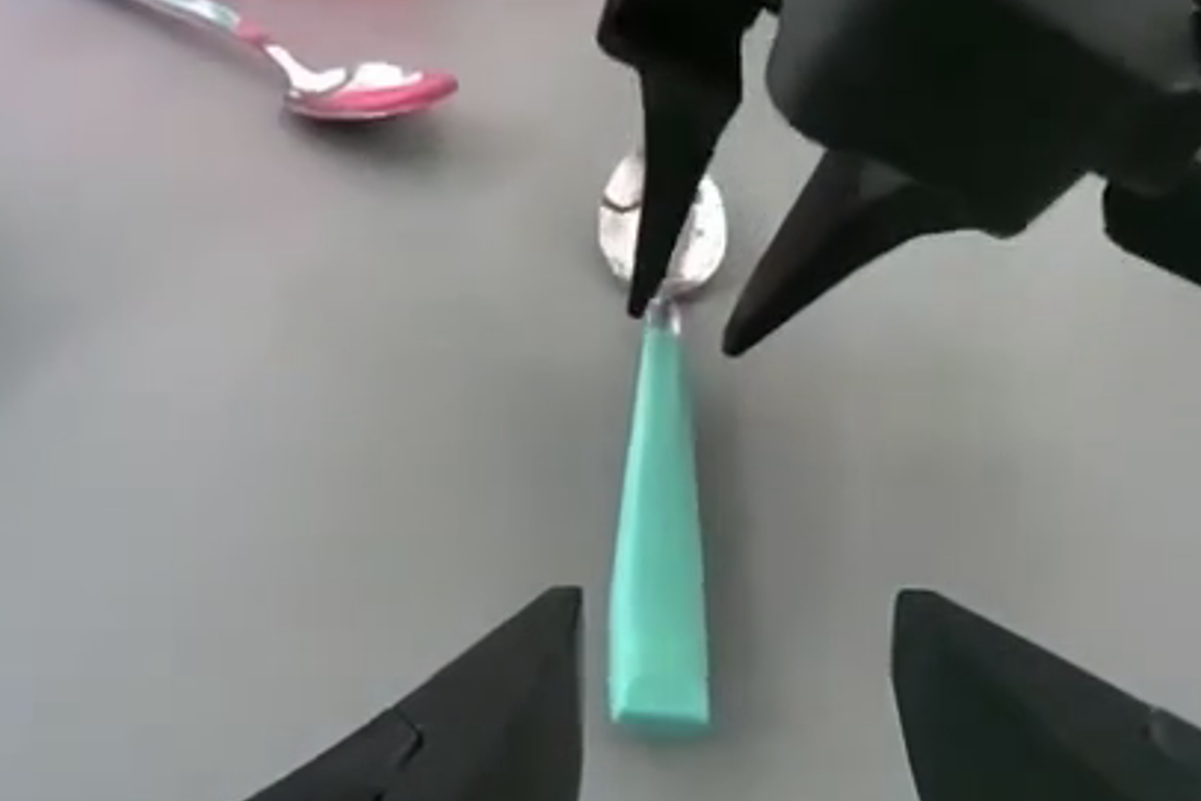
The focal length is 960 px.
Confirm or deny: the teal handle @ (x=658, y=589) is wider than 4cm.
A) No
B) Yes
A) No
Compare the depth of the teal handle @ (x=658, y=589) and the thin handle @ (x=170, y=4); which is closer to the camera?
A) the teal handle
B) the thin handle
A) the teal handle
